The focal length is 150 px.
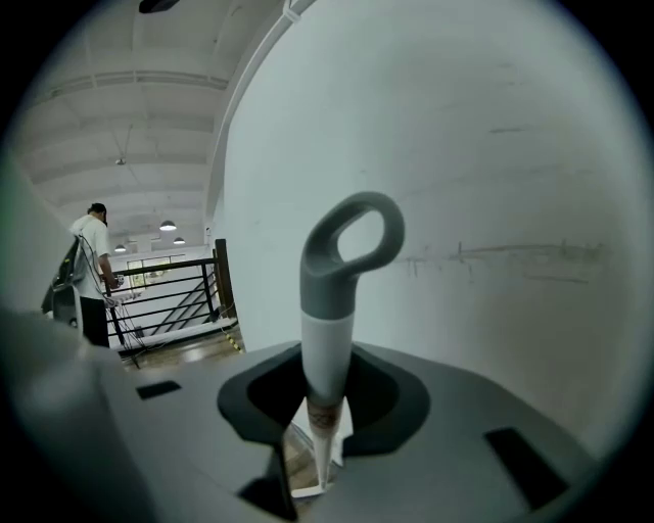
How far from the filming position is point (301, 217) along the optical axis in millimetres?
285

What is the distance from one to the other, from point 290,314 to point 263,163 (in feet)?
1.46

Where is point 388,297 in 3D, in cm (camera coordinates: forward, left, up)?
(17.5, -7.2, -4.2)

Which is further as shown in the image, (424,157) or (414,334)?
(414,334)

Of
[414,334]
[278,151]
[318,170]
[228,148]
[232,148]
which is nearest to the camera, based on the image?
[414,334]

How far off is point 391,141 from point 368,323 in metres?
0.23

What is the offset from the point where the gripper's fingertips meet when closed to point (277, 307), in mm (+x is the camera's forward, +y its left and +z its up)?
(314, 140, -77)

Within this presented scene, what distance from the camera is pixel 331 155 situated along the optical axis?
213mm

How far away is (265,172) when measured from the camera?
1.297ft

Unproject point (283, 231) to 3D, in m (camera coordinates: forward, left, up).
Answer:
(0.342, 0.104, 0.072)

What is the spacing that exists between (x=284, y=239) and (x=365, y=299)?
0.757 ft

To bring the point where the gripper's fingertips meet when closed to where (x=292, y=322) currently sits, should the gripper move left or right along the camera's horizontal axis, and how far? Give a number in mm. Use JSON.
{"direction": "left", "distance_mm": 82}

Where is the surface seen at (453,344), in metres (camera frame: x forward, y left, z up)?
(0.122, -0.128, -0.085)

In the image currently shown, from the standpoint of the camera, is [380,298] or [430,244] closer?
[430,244]

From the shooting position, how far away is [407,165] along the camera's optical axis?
0.458ft

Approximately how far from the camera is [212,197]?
2.22 metres

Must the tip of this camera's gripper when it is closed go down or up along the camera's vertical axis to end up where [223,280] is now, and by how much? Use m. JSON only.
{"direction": "down", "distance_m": 0.194}

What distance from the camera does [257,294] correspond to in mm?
549

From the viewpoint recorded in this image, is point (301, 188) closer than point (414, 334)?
No

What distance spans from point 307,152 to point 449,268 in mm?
292

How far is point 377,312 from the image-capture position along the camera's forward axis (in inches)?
7.40

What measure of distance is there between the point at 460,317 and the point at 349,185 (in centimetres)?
20.2

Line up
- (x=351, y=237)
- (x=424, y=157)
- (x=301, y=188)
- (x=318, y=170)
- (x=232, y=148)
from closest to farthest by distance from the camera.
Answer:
(x=424, y=157) → (x=351, y=237) → (x=318, y=170) → (x=301, y=188) → (x=232, y=148)

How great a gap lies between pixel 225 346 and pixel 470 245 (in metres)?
2.04

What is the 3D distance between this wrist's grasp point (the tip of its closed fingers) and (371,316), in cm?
11.1

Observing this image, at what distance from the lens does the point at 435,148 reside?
0.12 meters

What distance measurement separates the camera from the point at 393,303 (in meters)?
0.17
